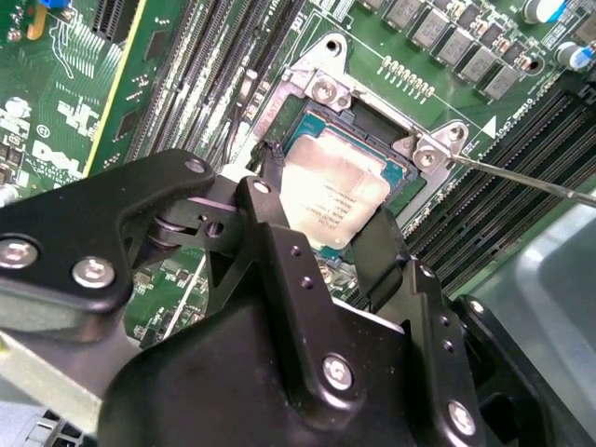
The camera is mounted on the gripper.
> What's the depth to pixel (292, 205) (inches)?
Its depth is about 5.8 inches.
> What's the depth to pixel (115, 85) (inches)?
Its depth is about 4.1 inches.
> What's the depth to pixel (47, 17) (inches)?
Its depth is about 5.0 inches.
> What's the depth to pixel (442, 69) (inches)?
Its depth is about 5.1 inches.
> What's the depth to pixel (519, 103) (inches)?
Its depth is about 5.2 inches.
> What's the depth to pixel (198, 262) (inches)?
Its depth is about 7.2 inches.
